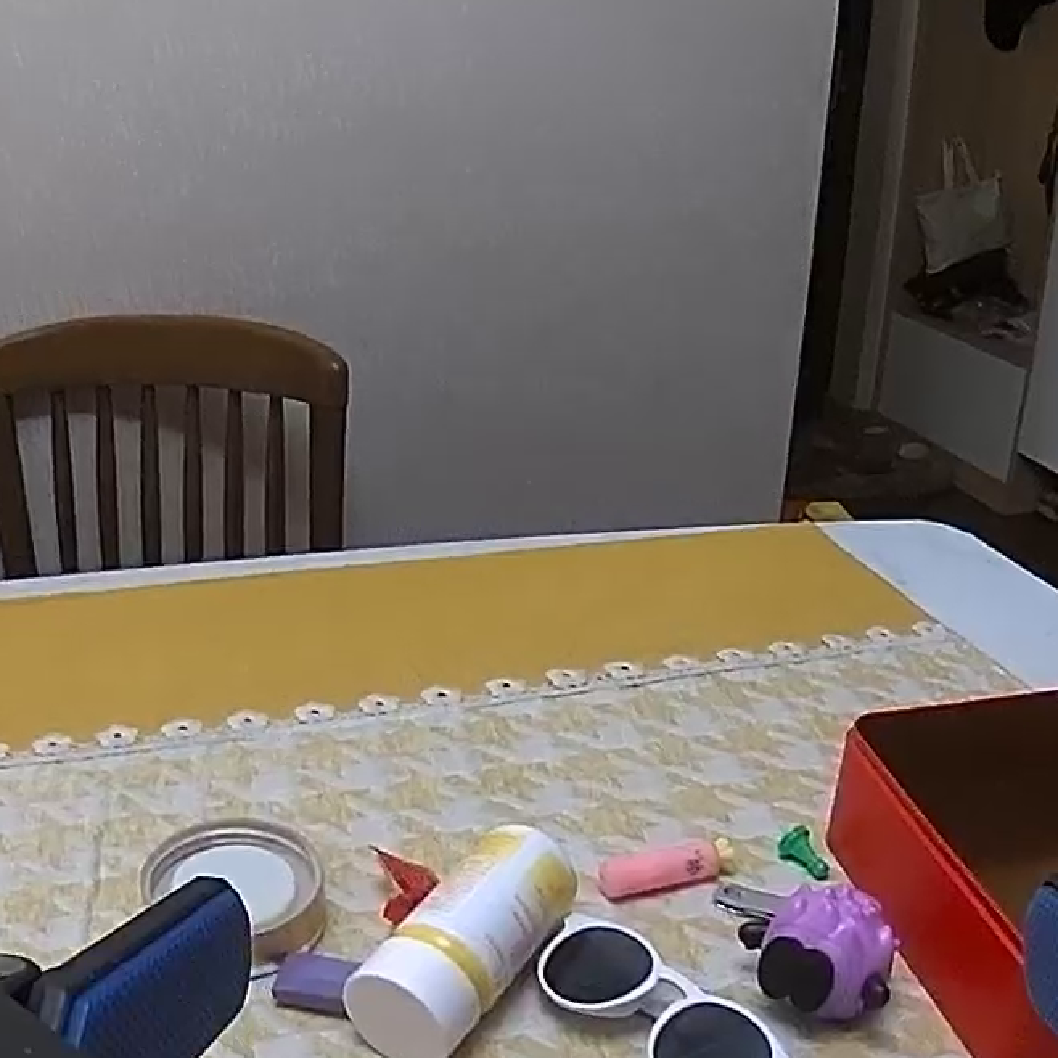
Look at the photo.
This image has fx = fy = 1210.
check: width of the purple toy < 9.2 centimetres? Answer yes or no.
Yes.
So how far away from us is the purple toy in this picture (centimeters)? Digits only.
43.5
